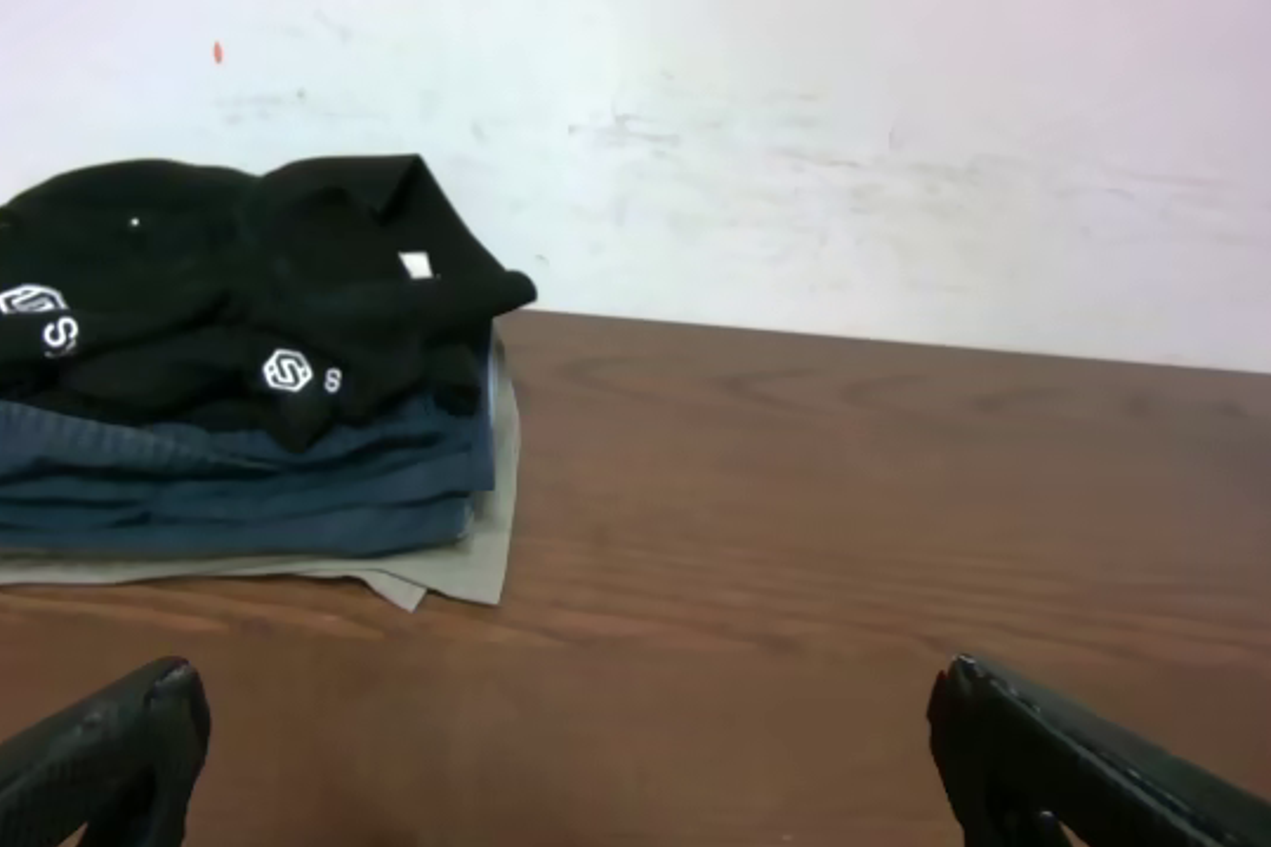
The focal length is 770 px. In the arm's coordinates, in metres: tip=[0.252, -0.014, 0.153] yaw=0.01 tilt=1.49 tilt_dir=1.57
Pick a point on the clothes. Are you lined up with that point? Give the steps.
Clothes: pixel (229, 281)
Spot straight below the gripper: below the picture
Error right in the picture ~ -0.137 m
Error up in the picture ~ 0.236 m
Picture right, in the arm's axes = (cos(yaw), sin(yaw)) = (cos(0.01), sin(0.01)) = (1.000, 0.010)
Picture up, in the arm's axes = (-sin(yaw), cos(yaw)) = (-0.010, 1.000)
Move = error right * picture right + error up * picture up = -0.137 * (1.000, 0.010) + 0.236 * (-0.010, 1.000) = (-0.139, 0.235) m
Goal = tip + move = (0.252, -0.014) + (-0.139, 0.235) = (0.113, 0.221) m
Length of the move = sqrt((-0.139)**2 + 0.235**2) = 0.273 m
Lined up (within 0.02 m)? 0.273 >= 0.02, so no
